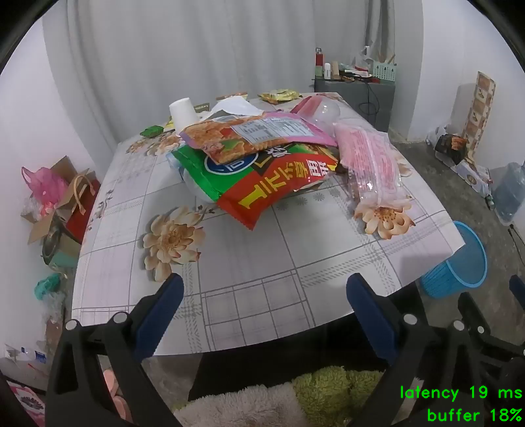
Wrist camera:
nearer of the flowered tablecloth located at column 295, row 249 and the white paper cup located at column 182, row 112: flowered tablecloth
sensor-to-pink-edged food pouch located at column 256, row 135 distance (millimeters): 216
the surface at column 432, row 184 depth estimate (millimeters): 847
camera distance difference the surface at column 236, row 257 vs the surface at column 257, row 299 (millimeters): 33
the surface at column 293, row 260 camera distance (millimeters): 205
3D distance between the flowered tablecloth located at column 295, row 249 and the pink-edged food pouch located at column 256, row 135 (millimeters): 136
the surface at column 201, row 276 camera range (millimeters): 206
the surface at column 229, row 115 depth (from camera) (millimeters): 274
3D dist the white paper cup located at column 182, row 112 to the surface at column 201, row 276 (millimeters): 385
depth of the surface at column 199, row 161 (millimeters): 211
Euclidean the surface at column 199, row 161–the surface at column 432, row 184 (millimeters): 1248
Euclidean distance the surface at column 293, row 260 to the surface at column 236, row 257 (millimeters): 61
